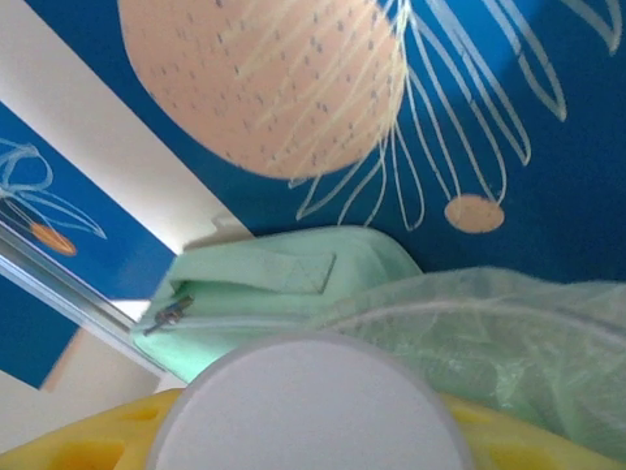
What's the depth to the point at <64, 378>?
Its depth is about 69.6 centimetres.
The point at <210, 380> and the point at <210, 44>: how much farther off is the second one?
21.4 centimetres behind.
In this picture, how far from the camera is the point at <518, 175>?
The depth is 27.7 centimetres.
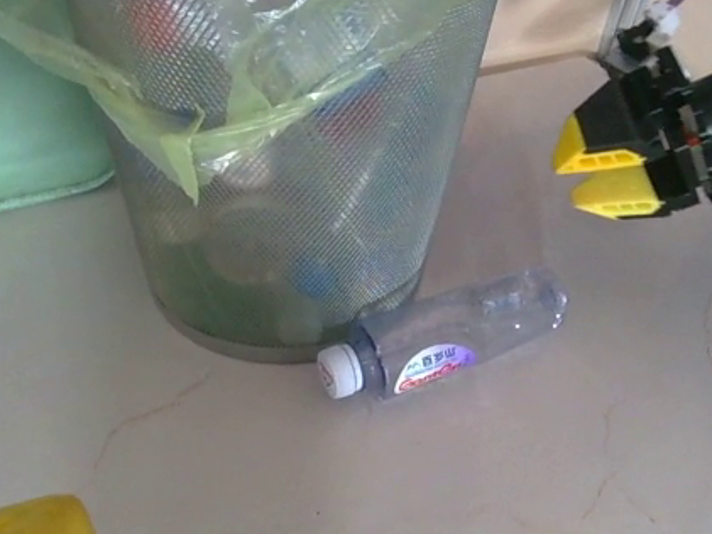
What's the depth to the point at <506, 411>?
Its depth is about 44.2 centimetres.
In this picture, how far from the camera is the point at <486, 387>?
The depth is 45.5 centimetres.
